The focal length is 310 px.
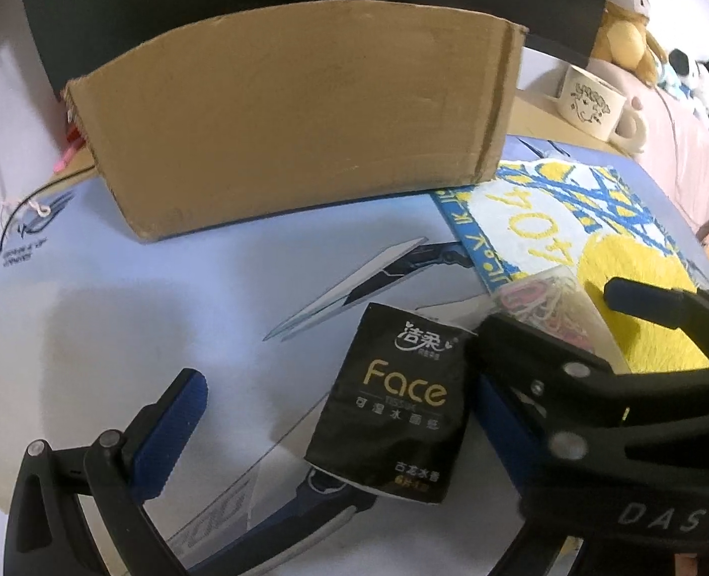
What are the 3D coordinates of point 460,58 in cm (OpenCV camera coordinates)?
(4.8, -10.0, 10.3)

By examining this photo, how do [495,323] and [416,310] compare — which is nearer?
[495,323]

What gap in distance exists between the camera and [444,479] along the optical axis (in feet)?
0.269

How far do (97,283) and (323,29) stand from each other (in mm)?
178

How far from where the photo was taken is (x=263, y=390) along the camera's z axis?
113 mm

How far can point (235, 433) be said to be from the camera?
0.334ft

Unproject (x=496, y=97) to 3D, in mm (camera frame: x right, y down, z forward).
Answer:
(73, -95, 123)

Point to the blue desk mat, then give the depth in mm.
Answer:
[90,314], 127 mm

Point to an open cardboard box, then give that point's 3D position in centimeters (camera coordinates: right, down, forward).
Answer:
(303,117), at (-2.1, -7.2, 11.7)

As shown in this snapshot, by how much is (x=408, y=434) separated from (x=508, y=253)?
0.371 ft

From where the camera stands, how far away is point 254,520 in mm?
83

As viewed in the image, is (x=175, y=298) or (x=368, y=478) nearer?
(x=368, y=478)

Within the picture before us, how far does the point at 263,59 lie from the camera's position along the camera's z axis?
90 mm

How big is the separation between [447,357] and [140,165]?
154 mm

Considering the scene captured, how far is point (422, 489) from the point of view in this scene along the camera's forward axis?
0.262 ft

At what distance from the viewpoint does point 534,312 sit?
10.9cm

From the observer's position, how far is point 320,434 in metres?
0.090

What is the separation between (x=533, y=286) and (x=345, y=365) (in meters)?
0.083

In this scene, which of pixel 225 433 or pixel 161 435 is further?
pixel 225 433
